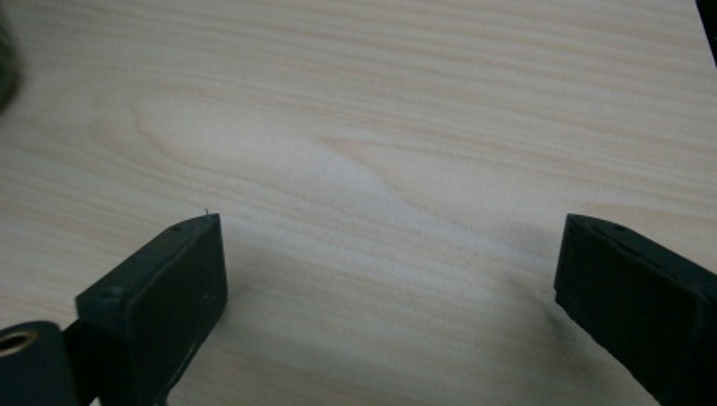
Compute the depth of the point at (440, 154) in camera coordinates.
12.4 centimetres

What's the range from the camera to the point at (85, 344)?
5.2 centimetres

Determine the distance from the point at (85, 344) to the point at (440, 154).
10.5 centimetres

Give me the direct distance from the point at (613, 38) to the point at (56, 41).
22.6 centimetres

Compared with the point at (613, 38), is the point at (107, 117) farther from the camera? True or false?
False

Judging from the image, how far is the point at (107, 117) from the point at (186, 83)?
2.9 centimetres

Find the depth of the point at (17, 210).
10.9 centimetres

